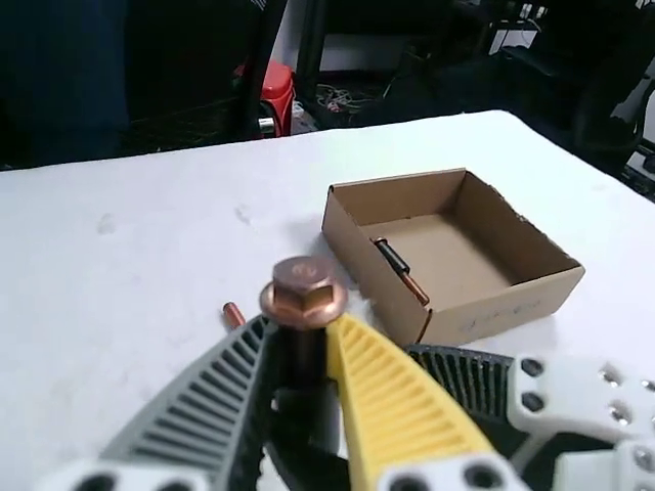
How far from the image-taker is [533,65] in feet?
4.822

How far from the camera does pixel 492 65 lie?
154.9 cm

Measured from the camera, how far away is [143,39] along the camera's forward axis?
528mm

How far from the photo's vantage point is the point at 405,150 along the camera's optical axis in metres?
0.563

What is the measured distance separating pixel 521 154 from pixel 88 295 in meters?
0.530

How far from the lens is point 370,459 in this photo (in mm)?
81

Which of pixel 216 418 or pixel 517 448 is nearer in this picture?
pixel 216 418

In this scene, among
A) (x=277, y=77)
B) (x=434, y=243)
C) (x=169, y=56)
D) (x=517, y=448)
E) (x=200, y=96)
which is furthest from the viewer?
(x=277, y=77)

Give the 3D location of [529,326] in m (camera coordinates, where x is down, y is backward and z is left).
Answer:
(0.063, -0.362, -0.156)

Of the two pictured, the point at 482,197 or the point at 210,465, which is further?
the point at 482,197

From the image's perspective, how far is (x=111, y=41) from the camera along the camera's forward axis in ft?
1.381

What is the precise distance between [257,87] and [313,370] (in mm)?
641

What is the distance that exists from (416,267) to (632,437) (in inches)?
11.47

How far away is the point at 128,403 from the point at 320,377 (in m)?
0.187

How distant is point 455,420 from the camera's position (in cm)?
8.9

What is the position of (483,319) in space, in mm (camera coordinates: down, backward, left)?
(53, -333, -111)

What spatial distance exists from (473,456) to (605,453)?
0.037 meters

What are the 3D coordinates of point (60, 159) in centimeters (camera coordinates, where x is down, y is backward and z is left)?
(-8.3, -44.4, 25.7)

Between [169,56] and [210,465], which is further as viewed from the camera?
[169,56]

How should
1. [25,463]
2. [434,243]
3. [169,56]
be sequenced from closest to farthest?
[25,463] < [434,243] < [169,56]

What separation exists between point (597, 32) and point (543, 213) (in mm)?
1277

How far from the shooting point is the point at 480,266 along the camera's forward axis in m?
0.406

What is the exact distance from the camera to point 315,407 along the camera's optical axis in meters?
0.126
